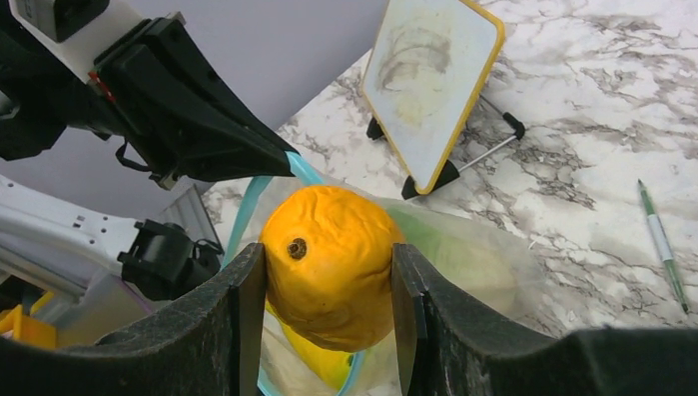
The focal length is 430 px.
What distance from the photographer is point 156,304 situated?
68.6 cm

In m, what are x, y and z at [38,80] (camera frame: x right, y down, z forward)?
(-0.223, -0.084, 0.309)

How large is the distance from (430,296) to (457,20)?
0.449 metres

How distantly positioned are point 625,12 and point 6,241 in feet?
3.351

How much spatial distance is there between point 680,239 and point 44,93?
0.540 metres

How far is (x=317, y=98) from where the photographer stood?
832mm

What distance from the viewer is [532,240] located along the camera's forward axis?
0.448 m

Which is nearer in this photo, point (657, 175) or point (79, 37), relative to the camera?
point (79, 37)

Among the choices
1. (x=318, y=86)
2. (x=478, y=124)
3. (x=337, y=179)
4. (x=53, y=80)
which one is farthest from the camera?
(x=318, y=86)

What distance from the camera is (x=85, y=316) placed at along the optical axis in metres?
0.781

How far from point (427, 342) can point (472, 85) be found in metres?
0.393

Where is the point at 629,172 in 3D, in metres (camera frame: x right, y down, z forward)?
(0.289, -0.026, 0.440)

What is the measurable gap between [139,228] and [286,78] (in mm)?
421

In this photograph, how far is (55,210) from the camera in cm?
52.3

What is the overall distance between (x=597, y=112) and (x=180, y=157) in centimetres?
46.3

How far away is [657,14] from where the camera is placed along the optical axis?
0.545 meters

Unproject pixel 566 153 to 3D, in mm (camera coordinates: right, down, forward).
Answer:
(249, -51, 490)

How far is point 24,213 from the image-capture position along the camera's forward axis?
50.6 cm

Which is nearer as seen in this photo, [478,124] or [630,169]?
[630,169]

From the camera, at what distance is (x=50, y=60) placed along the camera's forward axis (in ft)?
0.928

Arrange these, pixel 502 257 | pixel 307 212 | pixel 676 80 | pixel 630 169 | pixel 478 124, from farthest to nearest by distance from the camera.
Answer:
1. pixel 478 124
2. pixel 676 80
3. pixel 630 169
4. pixel 502 257
5. pixel 307 212

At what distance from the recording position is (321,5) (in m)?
0.801

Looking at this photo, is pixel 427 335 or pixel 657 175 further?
pixel 657 175
